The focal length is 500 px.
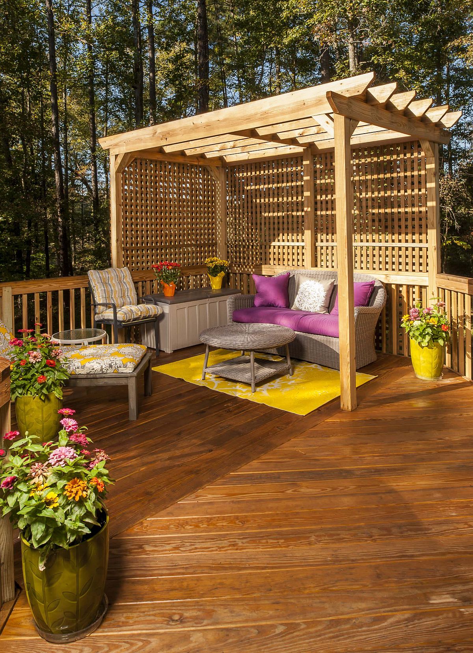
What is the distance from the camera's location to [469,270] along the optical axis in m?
10.9

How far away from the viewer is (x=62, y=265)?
11094 millimetres

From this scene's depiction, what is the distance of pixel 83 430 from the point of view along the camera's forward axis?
146 inches

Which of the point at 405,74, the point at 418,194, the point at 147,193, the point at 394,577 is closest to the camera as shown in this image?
the point at 394,577

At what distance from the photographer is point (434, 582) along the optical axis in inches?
79.2

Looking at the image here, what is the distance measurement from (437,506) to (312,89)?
10.1 feet

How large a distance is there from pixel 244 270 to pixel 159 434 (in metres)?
4.12

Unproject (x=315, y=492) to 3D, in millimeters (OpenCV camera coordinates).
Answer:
(433, 912, 2750)

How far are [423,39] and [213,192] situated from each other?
599 cm

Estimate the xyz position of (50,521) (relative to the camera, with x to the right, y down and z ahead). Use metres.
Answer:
(-0.62, 0.65, 1.66)

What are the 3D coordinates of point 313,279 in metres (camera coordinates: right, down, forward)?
(0.91, -0.56, 5.91)

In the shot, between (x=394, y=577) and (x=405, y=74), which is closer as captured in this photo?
(x=394, y=577)

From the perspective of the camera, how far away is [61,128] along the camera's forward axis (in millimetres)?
12453

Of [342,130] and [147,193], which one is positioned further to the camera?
[147,193]

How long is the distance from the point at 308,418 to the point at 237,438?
670 mm

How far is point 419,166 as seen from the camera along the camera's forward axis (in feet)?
17.6

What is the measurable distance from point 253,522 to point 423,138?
4.21 m

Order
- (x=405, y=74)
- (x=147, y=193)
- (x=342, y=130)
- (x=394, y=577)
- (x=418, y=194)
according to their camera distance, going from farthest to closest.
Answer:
(x=405, y=74)
(x=147, y=193)
(x=418, y=194)
(x=342, y=130)
(x=394, y=577)

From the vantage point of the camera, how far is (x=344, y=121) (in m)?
3.77

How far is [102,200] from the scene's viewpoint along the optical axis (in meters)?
13.3

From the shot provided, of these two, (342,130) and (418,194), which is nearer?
(342,130)

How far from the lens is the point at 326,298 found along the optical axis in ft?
18.6

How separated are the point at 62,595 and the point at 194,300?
4.70 meters
